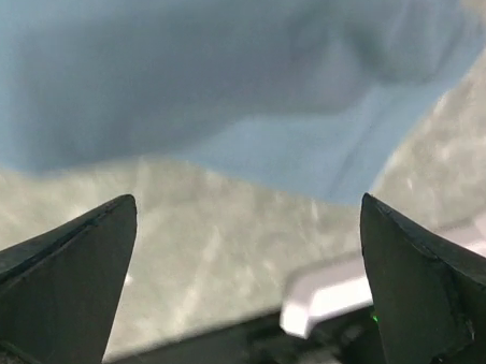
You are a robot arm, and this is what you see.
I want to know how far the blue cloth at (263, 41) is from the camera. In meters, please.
0.183 metres
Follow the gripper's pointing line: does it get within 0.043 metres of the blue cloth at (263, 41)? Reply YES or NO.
YES
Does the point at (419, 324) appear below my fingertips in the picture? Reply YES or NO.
YES
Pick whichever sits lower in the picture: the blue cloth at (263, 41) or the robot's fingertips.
the robot's fingertips
